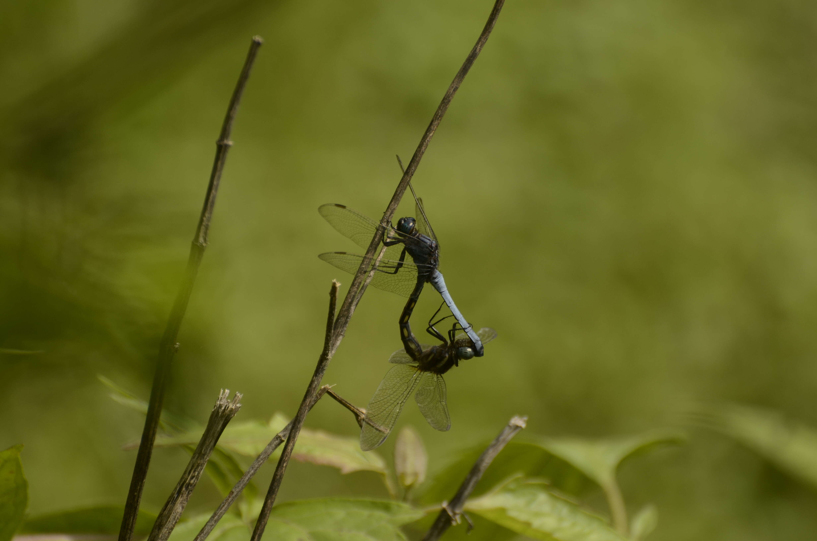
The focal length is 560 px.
Query: What's the depth to the dark brown dragonfly at (421, 382)? Report lengths in mm. A rough figure will do. Answer in JSON.
Result: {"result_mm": 157}
Query: What's the depth to the spot at pixel (48, 34)? Report lengths in mm. A rough figure will do. Answer in JSON.
Result: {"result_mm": 218}
Query: What's the depth to the dragonfly at (396, 261)? Report lengths in mm. A rough figure will do. Answer in JSON.
Result: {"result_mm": 168}
Query: What's the depth to the spot at pixel (144, 336)? Report lengths in mm. A rough figure will do. Answer in JSON.
Result: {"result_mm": 113}
Query: What's the depth to the spot at pixel (60, 127)? Report lengths in mm. A rough figure will do. Answer in JSON.
Result: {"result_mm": 189}
Query: What's the depth to the spot at pixel (29, 116)? Report lengths in mm. A rough figure will do. Answer in JSON.
Result: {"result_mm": 178}
Query: Next, the distance between the dark brown dragonfly at (421, 382) and the dragonfly at (396, 261). Report lengths in mm. A rough figure will do. Answer in JSON.
Result: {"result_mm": 36}
Query: Report the point-to-point distance between the spot at pixel (60, 127) and the spot at pixel (48, 34). Report lengths in mm. A rough figure will do. Answer in JSON.
Result: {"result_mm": 57}
